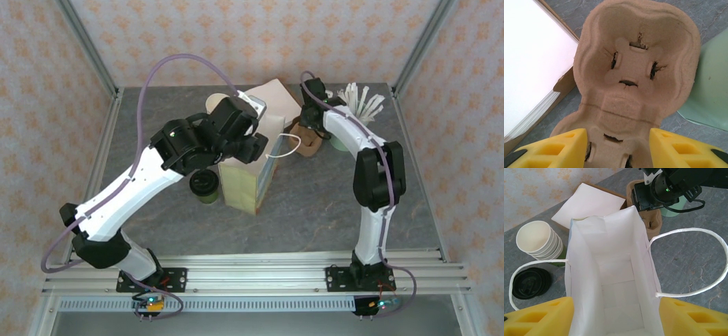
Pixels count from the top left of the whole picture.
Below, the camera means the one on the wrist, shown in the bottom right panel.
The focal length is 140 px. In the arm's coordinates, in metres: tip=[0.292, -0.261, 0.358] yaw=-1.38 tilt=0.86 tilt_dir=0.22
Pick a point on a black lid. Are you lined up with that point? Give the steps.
Black lid: pixel (528, 283)
Spot straight below the gripper: (622, 310)
Gap right in the picture ≈ -0.282 m
Gap up in the picture ≈ 0.074 m
Picture right, in the arm's axes = (cos(yaw), sin(yaw)) = (cos(-1.38), sin(-1.38)) = (0.190, -0.982)
Picture up, in the arm's axes = (-sin(yaw), cos(yaw)) = (0.982, 0.190)
Move = gap right * picture right + gap up * picture up = -0.282 * (0.190, -0.982) + 0.074 * (0.982, 0.190) = (0.019, 0.291) m
Goal = tip + move = (0.292, -0.261) + (0.019, 0.291) = (0.311, 0.030) m
Length of the move = sqrt(0.019^2 + 0.291^2) = 0.292 m
Lined up (within 0.02 m)? 0.292 >= 0.02, so no
